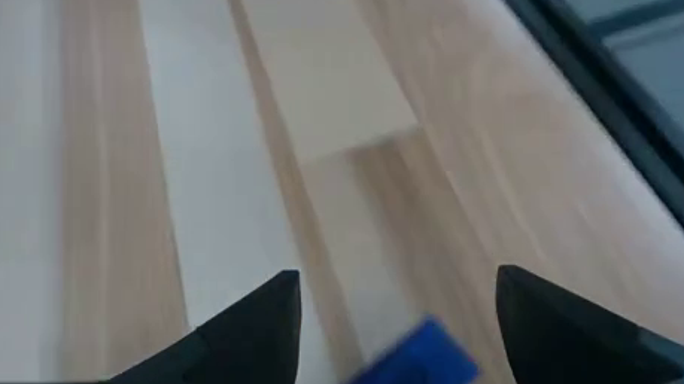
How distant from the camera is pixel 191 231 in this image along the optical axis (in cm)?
15.4

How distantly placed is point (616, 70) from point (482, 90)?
4.5 cm

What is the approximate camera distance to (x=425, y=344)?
4.85 inches

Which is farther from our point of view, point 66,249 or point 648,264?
point 66,249

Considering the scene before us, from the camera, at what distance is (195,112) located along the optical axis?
18.1 centimetres

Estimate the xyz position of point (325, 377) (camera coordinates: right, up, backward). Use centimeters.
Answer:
(-0.4, -4.9, -12.5)

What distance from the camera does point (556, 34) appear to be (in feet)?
0.576

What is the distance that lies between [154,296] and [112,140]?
0.222ft

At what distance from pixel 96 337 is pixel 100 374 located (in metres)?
0.011

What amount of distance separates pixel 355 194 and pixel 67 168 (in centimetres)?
10.6

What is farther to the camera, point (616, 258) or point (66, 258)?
point (66, 258)

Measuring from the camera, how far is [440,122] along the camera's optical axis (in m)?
0.162

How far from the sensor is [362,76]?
0.584ft

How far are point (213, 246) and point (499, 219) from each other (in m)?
0.087

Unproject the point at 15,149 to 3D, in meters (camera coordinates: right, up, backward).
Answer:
(-0.123, 0.016, -0.185)

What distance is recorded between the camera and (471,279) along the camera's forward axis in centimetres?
13.3

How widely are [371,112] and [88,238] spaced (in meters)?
0.103

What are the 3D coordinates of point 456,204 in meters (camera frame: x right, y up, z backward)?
(0.035, -0.004, -0.145)

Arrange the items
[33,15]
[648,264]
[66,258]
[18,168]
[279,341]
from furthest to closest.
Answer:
1. [33,15]
2. [18,168]
3. [66,258]
4. [648,264]
5. [279,341]

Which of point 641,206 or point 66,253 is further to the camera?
point 66,253

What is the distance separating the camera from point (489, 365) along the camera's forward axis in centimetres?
12.1

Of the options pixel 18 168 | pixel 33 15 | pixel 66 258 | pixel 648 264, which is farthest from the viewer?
pixel 33 15

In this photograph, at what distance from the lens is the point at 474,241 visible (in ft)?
0.455
